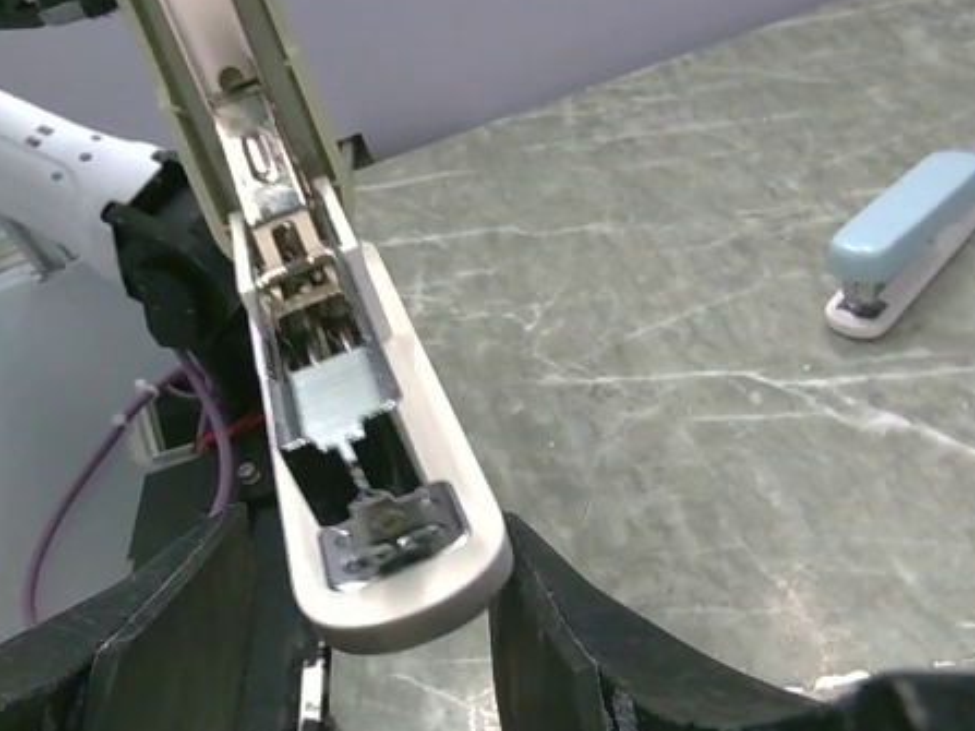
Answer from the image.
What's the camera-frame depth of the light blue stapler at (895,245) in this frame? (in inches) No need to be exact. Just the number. 15
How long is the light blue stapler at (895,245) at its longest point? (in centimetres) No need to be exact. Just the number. 10
